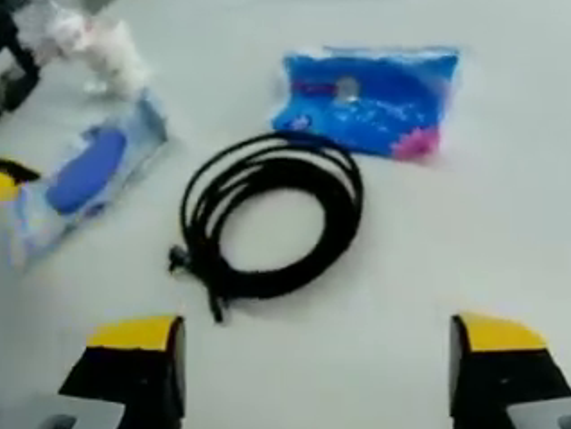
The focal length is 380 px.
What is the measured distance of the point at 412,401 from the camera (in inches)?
6.20

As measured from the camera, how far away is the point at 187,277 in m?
0.24

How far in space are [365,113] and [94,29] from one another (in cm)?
37.0

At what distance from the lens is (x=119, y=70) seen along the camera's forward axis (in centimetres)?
38.7

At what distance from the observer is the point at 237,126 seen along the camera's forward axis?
30.7 cm

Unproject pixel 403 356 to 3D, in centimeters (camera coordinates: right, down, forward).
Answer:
(5.5, 7.1, 17.1)

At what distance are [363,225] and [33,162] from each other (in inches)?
17.48

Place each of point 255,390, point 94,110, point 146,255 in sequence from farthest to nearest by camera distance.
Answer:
point 94,110
point 146,255
point 255,390

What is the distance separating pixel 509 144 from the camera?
20.6 cm

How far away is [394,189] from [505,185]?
68mm

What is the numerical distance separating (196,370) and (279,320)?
5.8cm

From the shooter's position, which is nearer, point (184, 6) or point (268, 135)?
point (268, 135)

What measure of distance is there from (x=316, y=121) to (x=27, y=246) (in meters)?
0.30

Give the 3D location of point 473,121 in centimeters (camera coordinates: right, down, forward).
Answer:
(12.4, -5.8, 22.5)

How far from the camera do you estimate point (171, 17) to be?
20.60 inches

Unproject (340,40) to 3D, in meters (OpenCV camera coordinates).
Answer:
(0.050, -0.160, 0.325)

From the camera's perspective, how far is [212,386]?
7.73 inches

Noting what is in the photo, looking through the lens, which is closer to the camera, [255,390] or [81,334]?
[255,390]

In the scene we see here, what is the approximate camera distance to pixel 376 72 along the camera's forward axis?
0.25 m

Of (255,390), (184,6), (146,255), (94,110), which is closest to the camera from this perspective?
(255,390)

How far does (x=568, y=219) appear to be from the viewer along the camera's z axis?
16.8 centimetres

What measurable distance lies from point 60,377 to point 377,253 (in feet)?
0.80

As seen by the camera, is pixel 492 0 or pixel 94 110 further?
pixel 94 110
